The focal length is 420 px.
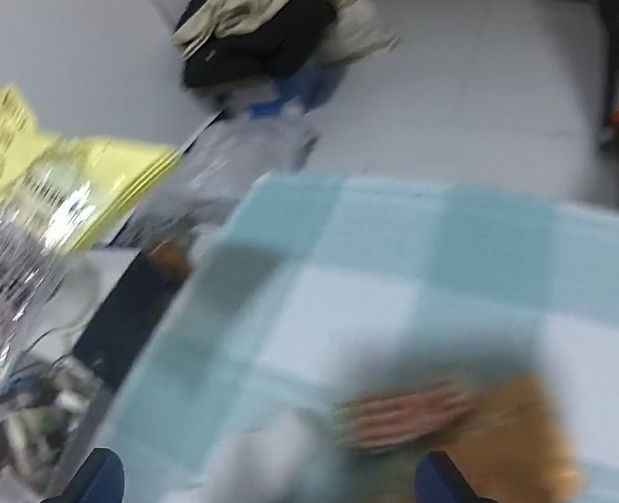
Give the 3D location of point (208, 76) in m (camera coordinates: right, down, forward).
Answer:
(-0.257, -0.485, 1.059)

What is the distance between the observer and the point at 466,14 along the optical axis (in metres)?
1.540

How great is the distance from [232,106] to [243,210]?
1.094 metres

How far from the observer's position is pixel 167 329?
10.15 inches

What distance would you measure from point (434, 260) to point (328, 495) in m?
0.135

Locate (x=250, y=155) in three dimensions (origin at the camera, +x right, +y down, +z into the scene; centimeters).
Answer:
(-12.9, -22.0, 94.2)

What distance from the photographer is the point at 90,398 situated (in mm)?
628

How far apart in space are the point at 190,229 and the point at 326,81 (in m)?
0.718

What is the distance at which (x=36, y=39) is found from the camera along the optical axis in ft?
2.505

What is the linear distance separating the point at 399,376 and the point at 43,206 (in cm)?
17.1

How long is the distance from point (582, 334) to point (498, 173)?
0.765m

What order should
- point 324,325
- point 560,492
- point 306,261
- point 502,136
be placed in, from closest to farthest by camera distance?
point 560,492 → point 324,325 → point 306,261 → point 502,136

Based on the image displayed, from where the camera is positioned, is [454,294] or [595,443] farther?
[454,294]

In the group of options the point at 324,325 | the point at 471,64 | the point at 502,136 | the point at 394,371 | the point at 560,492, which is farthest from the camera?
the point at 471,64

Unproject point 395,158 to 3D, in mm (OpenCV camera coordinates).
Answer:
(204, -225, 984)

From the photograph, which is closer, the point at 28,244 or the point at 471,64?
the point at 28,244

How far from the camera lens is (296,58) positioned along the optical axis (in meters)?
1.013

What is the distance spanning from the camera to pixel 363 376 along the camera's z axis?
7.80 inches

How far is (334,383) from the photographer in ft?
0.656

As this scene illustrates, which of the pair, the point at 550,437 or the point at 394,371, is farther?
the point at 394,371

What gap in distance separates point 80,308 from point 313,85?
957mm

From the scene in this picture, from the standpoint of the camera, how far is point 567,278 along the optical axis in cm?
19.5

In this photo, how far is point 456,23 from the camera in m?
1.495
